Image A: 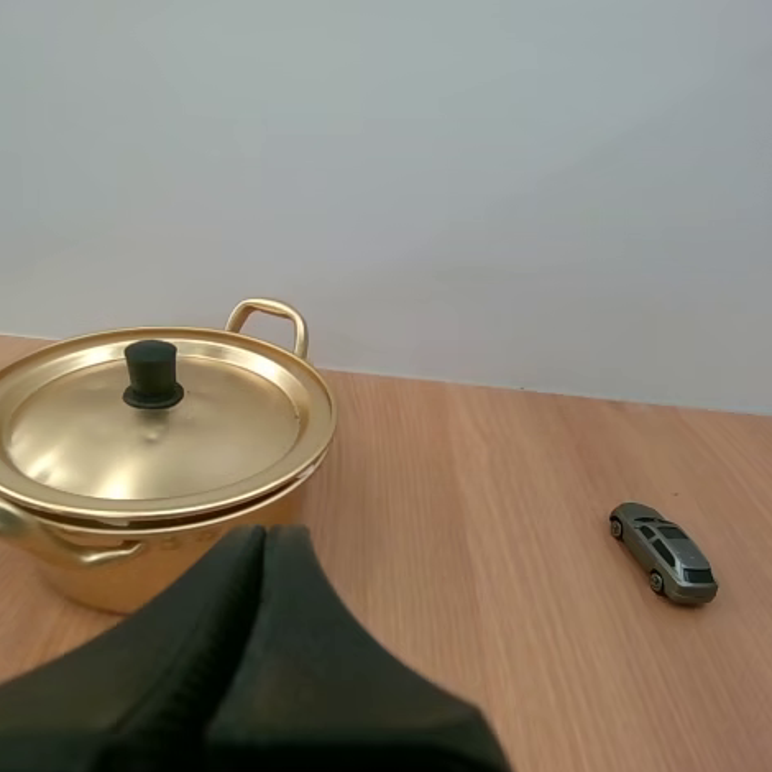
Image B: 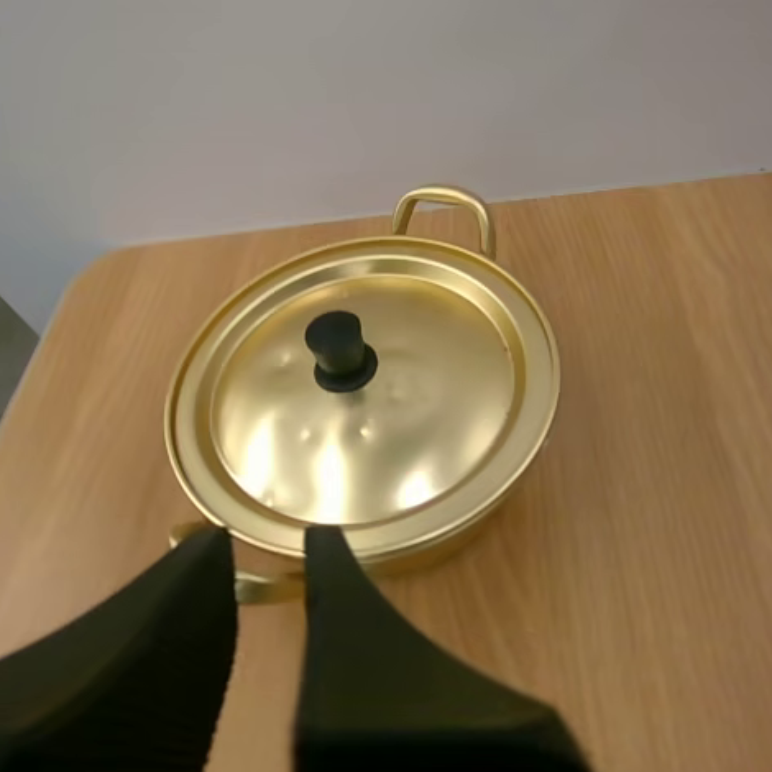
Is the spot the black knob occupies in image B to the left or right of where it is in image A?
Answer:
Right.
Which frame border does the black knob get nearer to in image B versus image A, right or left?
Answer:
Right.
